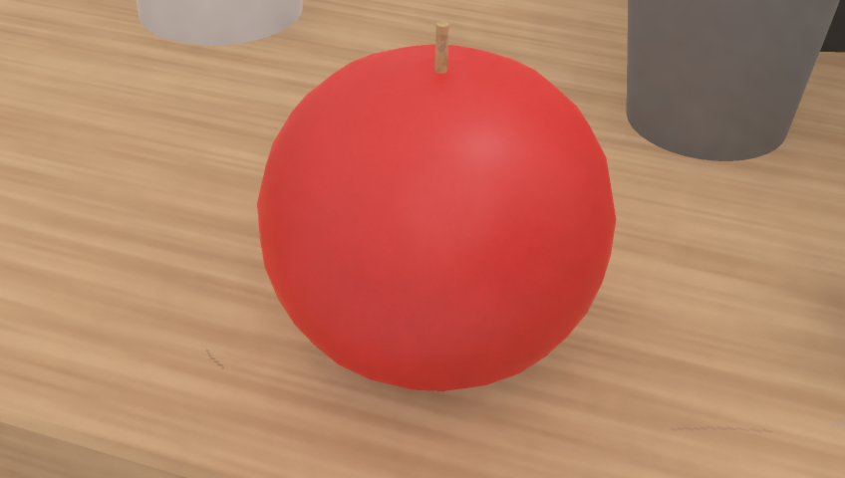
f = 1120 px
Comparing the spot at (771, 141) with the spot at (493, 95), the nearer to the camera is the spot at (493, 95).
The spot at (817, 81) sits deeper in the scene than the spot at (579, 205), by 158mm.
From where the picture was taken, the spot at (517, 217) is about 211mm away.
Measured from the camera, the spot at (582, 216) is 220mm away.
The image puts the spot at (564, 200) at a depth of 216mm.
